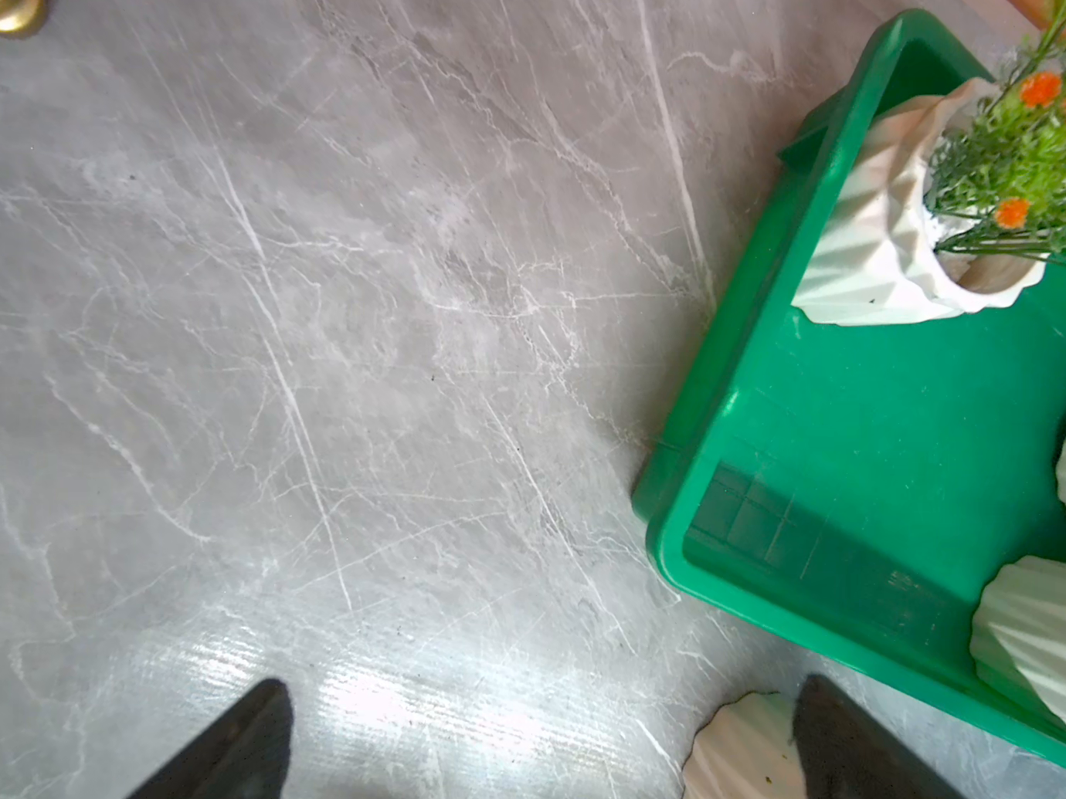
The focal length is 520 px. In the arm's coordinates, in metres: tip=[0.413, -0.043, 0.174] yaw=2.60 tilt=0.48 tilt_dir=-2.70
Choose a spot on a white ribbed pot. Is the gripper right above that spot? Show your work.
White ribbed pot: at (879, 276)
Where the gripper would land: (456, 500)
Offset right in the image ~ 0.174 m
Offset up in the image ~ 0.094 m
Image right, in the arm's axes = (cos(yaw), sin(yaw)) = (cos(2.60), sin(2.60)) = (-0.857, 0.516)
Image up, in the arm's axes = (-sin(yaw), cos(yaw)) = (-0.516, -0.857)
Move = offset right * image right + offset up * image up = 0.174 * (-0.857, 0.516) + 0.094 * (-0.516, -0.857) = (-0.198, 0.009) m
Goal = tip + move = (0.413, -0.043) + (-0.198, 0.009) = (0.215, -0.034) m
Length of the move = sqrt((-0.198)**2 + 0.009**2) = 0.198 m
Lined up (within 0.02 m)? 0.198 >= 0.02, so no
